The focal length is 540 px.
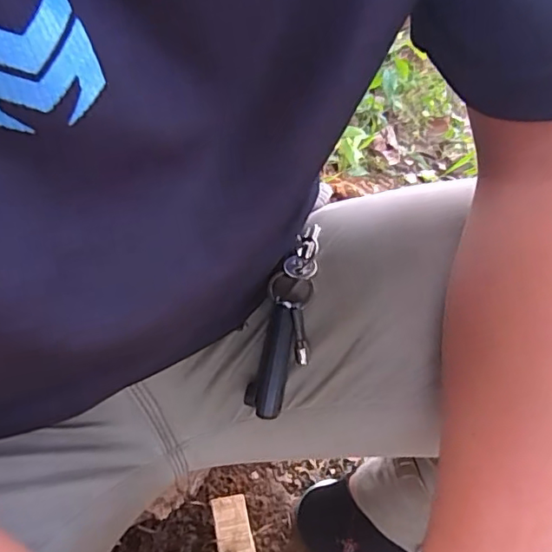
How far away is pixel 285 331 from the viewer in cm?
32.1

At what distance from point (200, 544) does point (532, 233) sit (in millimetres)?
482

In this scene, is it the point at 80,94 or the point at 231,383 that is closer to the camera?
the point at 80,94

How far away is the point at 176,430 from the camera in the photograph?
345mm

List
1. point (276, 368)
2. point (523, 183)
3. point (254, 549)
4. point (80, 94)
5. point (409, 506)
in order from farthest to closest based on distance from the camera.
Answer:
1. point (254, 549)
2. point (409, 506)
3. point (276, 368)
4. point (523, 183)
5. point (80, 94)

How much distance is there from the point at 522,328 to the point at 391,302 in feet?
0.32

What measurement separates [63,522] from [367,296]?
0.22 m

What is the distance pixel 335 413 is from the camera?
33.5 cm

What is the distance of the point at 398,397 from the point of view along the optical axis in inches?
12.44

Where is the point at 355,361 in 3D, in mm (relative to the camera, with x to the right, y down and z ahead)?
(48, 52, 330)

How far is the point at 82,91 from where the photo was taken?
0.15m

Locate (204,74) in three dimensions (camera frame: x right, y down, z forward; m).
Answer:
(-0.024, -0.069, 0.185)

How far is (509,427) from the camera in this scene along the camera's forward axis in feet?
0.77

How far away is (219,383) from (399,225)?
0.15 meters

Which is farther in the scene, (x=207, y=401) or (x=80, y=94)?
(x=207, y=401)

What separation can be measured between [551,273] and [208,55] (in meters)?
0.16

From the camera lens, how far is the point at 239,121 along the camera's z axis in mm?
198

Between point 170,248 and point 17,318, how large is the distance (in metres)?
0.06

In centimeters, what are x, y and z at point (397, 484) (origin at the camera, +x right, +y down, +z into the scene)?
(10.0, 17.3, 45.0)

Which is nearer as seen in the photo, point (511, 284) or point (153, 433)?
point (511, 284)

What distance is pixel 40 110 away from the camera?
150 mm

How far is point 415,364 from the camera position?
0.31m

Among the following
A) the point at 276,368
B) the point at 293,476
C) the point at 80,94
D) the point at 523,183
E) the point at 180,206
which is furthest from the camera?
the point at 293,476
